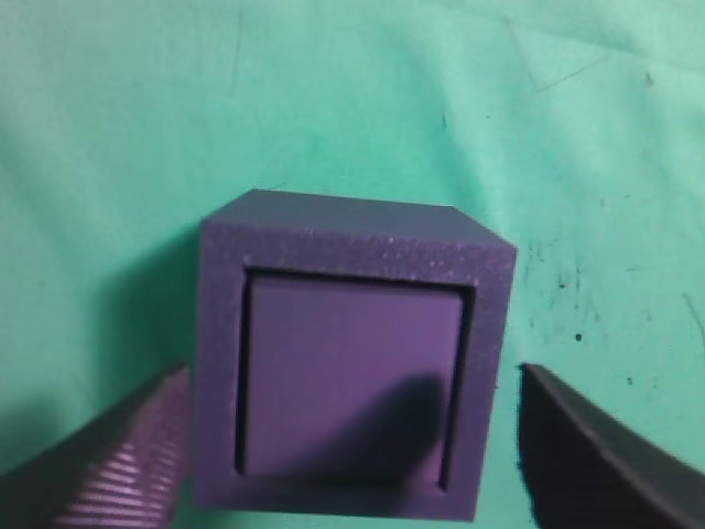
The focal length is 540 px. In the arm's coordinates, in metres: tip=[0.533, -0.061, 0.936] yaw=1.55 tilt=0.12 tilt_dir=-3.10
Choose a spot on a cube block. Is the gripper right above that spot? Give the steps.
Cube block: at (340, 331)
Where the gripper would land: (348, 315)
Gap right in the picture ≈ -0.002 m
Gap up in the picture ≈ -0.005 m
Picture right, in the arm's axes = (cos(yaw), sin(yaw)) = (cos(1.55), sin(1.55)) = (0.021, 1.000)
Picture up, in the arm's axes = (-sin(yaw), cos(yaw)) = (-1.000, 0.021)
Move = gap right × picture right + gap up × picture up = -0.002 × (0.021, 1.000) + (-0.005) × (-1.000, 0.021) = (0.005, -0.002) m
Target = tip + move = (0.533, -0.061) + (0.005, -0.002) = (0.538, -0.063) m
Distance to move = √(0.005² + (-0.002)²) = 0.005 m
Lined up (within 0.02 m)? 0.005 < 0.02, so yes
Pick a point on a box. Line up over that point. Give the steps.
Box: at (353, 375)
Where the gripper would land: (348, 315)
Gap right in the picture ≈ 0.001 m
Gap up in the picture ≈ -0.017 m
Picture right, in the arm's axes = (cos(yaw), sin(yaw)) = (cos(1.55), sin(1.55)) = (0.021, 1.000)
Picture up, in the arm's axes = (-sin(yaw), cos(yaw)) = (-1.000, 0.021)
Move = gap right × picture right + gap up × picture up = 0.001 × (0.021, 1.000) + (-0.017) × (-1.000, 0.021) = (0.017, 0.001) m
Target = tip + move = (0.533, -0.061) + (0.017, 0.001) = (0.550, -0.060) m
Distance to move = √(0.017² + 0.001²) = 0.017 m
Already lined up (within 0.02 m)? 0.017 < 0.02, so yes
